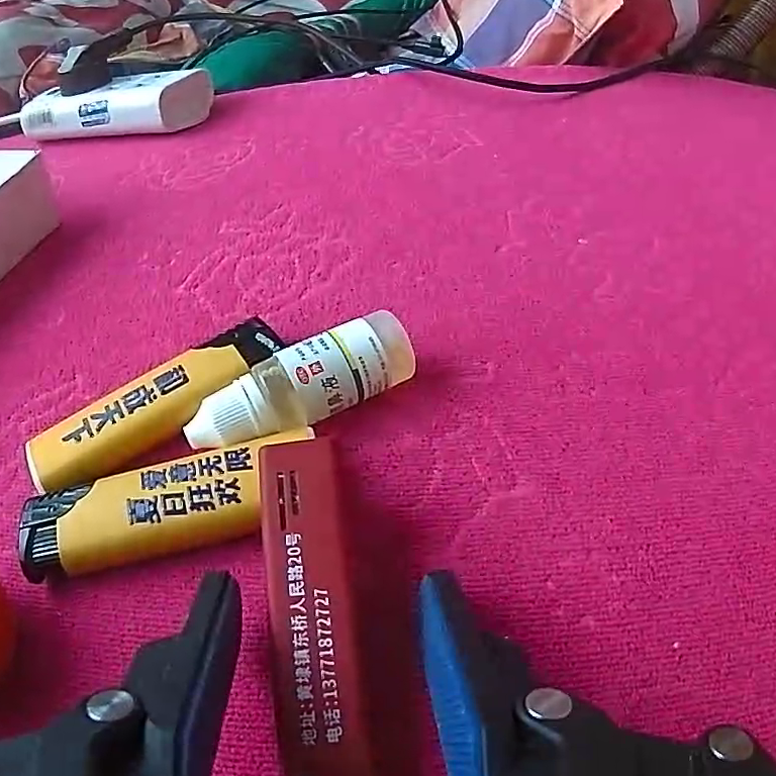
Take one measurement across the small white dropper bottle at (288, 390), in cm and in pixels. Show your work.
True size ≈ 6.3 cm
Edges: (184, 434), (409, 339)
Size in the image = √((409 - 184)² + (434 - 339)²) = 244 px
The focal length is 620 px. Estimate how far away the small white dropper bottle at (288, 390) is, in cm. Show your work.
Distance from the camera = focal length · true size / size in the image = 620 · 6.3 / 244 = 16.0 cm
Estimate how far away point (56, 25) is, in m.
0.45
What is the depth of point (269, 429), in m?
0.15
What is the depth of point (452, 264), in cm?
20.6
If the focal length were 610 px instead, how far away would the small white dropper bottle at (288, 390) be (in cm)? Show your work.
Distance from the camera = focal length · true size / size in the image = 610 · 6.3 / 244 = 15.8 cm
